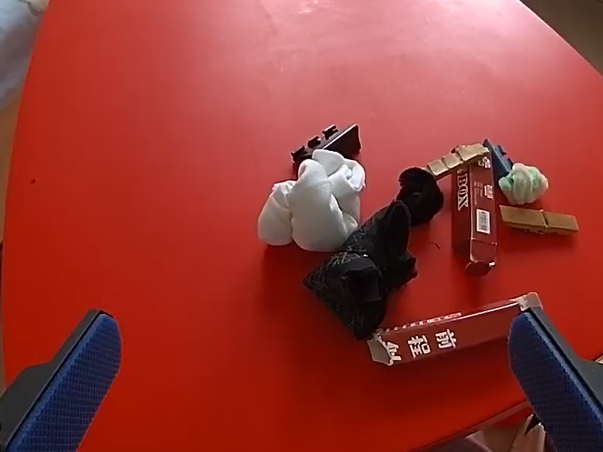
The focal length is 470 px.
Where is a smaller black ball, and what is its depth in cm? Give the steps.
Location: (421, 193)
Endpoints: (405, 169), (432, 218)
Apparent size = sqrt((432 - 405)**2 + (218 - 169)**2) = 56 px
Actual size ~ 3.3 cm
Depth = focal length * actual size / apparent size = 470 * 3.3 / 56 = 27.7 cm
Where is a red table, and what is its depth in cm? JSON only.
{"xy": [234, 67], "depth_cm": 36.1}
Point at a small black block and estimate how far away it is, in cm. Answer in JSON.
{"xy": [329, 143], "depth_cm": 28.8}
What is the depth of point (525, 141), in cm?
32.9
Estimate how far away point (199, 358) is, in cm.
20.9
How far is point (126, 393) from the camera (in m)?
0.19
